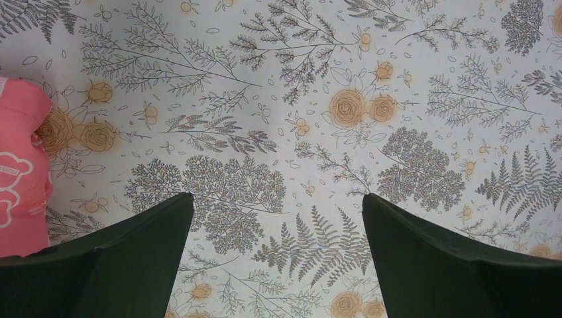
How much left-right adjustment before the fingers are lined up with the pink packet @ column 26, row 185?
left: 189 mm
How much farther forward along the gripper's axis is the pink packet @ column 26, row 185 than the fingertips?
40 mm
